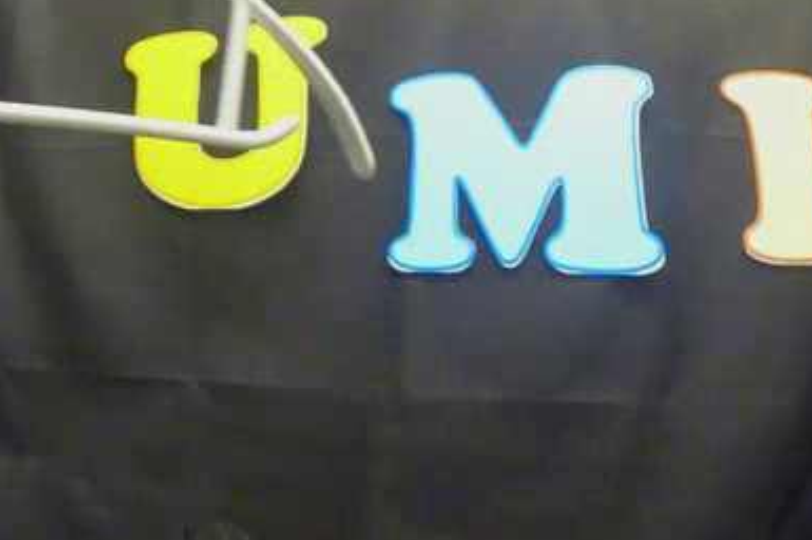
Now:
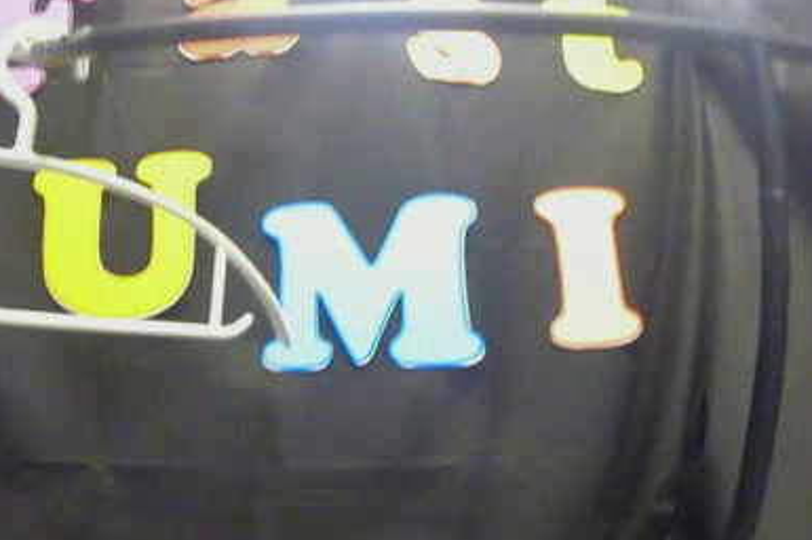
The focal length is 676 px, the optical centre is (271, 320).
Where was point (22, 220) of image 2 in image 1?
[112, 101]
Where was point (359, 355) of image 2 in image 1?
[508, 255]
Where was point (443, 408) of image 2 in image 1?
[607, 327]
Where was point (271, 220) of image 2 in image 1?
[400, 93]
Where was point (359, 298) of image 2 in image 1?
[508, 185]
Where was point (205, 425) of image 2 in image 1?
[318, 337]
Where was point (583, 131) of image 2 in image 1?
[772, 9]
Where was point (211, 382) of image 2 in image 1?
[328, 286]
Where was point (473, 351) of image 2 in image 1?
[649, 256]
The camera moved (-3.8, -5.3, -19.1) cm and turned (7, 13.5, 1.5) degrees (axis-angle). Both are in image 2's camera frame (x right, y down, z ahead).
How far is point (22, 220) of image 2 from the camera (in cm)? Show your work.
Match in image 1: (112, 101)
Lens distortion: too large to triangulate
Estimated depth ≈ 107.6 cm
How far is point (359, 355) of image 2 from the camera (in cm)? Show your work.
Match in image 1: (508, 255)
Lens distortion: too large to triangulate
Estimated depth ≈ 102.2 cm
